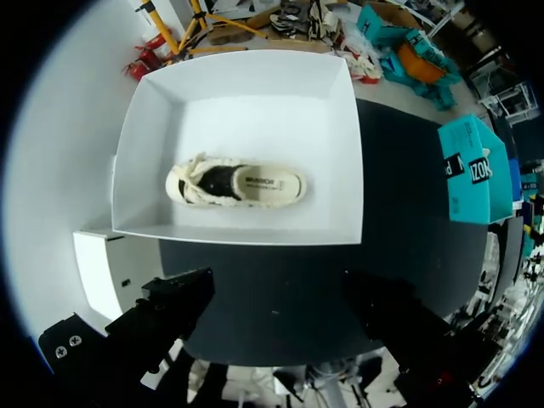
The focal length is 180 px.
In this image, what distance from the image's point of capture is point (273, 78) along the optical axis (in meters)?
0.284

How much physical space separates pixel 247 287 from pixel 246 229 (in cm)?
12.5

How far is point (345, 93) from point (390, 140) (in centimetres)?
20.0

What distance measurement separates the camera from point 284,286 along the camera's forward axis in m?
0.345

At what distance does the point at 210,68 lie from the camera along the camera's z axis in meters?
0.236

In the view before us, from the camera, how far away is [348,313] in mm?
347

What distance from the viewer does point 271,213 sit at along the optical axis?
344mm

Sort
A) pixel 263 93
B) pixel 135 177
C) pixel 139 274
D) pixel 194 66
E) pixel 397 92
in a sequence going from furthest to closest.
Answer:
pixel 397 92
pixel 139 274
pixel 263 93
pixel 135 177
pixel 194 66

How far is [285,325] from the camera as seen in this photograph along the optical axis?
1.136 ft

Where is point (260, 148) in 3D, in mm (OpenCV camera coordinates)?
(-32, -120, 342)

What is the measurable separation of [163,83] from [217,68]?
0.125 meters

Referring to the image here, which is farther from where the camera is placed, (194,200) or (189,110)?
(189,110)

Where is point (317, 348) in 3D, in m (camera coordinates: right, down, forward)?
(0.104, 0.358, 0.348)

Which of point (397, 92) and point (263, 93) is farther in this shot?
point (397, 92)

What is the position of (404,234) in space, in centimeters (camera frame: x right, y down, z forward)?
(30.2, 6.0, 34.7)

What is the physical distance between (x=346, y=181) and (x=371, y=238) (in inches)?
6.70

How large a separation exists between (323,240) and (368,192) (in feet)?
0.631

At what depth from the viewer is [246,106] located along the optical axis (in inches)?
13.41

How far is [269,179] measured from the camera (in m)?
0.322

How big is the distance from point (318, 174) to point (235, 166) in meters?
0.163

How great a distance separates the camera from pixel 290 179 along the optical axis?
0.320 metres

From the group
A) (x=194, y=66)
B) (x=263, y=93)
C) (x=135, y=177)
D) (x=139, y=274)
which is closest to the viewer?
(x=194, y=66)

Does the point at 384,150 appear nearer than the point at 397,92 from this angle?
Yes
